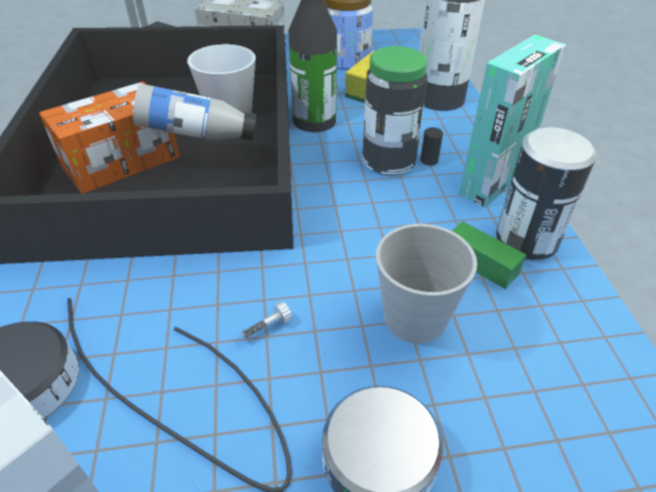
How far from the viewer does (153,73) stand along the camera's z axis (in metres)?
0.821

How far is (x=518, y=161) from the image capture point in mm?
500

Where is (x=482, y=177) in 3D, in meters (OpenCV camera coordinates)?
(0.171, -0.076, 0.587)

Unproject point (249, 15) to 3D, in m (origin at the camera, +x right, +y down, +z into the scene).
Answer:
(-0.120, -0.355, 0.830)

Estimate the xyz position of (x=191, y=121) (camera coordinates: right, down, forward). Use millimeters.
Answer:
(-146, -133, 578)

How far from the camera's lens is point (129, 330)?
48.3 centimetres

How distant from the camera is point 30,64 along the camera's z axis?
2.388m

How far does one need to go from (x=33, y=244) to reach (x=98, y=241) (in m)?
0.061

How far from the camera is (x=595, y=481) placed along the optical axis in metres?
0.383

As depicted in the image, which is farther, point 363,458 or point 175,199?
point 175,199

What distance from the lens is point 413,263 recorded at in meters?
0.488

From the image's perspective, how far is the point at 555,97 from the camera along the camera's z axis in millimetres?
2202

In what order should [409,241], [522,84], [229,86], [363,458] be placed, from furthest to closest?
[229,86] > [522,84] > [409,241] > [363,458]

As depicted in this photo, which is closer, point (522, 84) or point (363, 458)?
point (363, 458)

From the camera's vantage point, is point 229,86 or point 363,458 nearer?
point 363,458

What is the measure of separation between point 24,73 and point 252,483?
2474mm

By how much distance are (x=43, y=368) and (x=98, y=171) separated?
271 mm

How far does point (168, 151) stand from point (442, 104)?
1.245 feet

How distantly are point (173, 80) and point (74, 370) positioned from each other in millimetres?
518

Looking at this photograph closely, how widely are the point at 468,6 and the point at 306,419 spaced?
21.08 inches

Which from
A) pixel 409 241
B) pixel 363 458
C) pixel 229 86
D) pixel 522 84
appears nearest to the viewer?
pixel 363 458

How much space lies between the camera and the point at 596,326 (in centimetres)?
48.4

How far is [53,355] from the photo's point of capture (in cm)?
42.3
